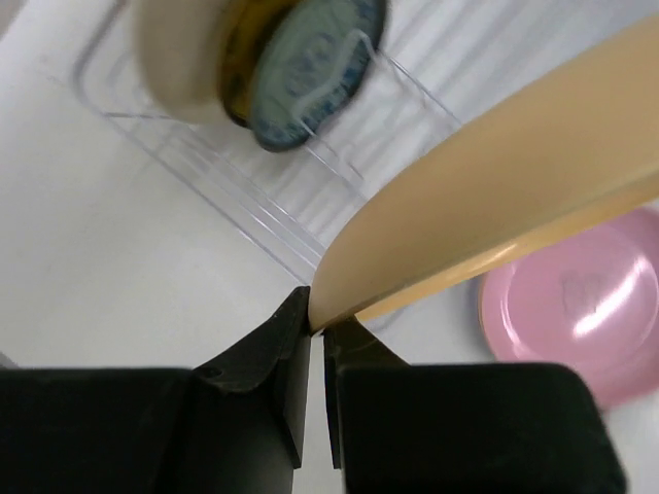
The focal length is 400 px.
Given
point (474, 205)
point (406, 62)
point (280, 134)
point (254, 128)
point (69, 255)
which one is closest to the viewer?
point (474, 205)

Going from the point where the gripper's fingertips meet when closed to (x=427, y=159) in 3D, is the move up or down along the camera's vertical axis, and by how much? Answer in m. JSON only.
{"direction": "up", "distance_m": 0.038}

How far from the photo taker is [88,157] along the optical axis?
1.348ft

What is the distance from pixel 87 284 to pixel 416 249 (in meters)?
0.457

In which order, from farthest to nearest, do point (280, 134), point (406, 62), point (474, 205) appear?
point (406, 62) > point (280, 134) > point (474, 205)

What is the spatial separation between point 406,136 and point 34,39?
374mm

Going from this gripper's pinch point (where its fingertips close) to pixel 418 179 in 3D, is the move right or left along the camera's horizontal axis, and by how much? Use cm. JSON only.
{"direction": "right", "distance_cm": 2.6}

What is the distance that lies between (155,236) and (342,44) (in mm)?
266

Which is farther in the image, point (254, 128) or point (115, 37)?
point (115, 37)

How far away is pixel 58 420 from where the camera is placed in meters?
0.032

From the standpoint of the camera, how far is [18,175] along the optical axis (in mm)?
418

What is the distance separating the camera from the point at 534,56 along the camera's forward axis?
368mm

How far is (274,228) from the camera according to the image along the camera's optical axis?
16.36 inches

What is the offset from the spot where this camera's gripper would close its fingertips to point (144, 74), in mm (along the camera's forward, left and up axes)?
(123, 122, 138)

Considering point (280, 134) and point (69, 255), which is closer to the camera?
point (280, 134)

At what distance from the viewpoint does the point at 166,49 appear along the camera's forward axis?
0.901 ft

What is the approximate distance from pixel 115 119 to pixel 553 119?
1.421 feet

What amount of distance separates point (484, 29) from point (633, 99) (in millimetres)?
364

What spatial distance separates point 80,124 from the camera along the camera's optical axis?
40.4 centimetres

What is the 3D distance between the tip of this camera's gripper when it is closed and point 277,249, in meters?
0.276

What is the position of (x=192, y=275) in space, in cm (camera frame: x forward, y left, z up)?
(43.0, 15.0, -2.4)

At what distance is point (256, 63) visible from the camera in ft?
1.019

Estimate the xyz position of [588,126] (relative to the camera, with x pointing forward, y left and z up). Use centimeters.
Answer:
(6.6, -4.3, 2.1)

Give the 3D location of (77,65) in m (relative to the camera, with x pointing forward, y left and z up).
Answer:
(0.392, 0.251, 0.185)

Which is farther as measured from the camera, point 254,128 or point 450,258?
point 254,128

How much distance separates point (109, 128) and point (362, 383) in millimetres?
456

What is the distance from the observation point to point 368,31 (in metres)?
0.332
